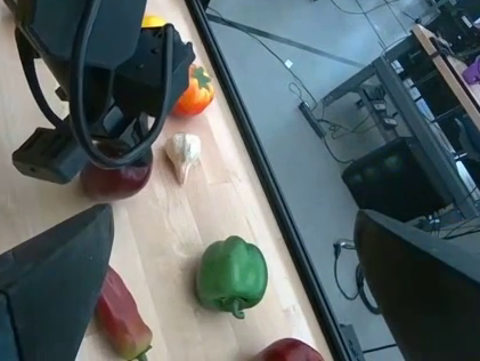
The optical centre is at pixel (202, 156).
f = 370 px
Determine the 3D coordinates of the red apple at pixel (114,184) in the camera frame, defined as x right, y down, z forward, and express them in centimeters.
=> -9.1, 2.7, 36.8
where's the green pepper relative to the fingertips? xyz in centimeters, axes x right, y down, z forward
=> 2.0, 10.4, 29.5
Work out the vector from the gripper's fingertips to the red chili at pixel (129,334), giving x, y, z in centimeters along the camera axes x right, y down, z forward.
=> -8.0, 14.4, 22.7
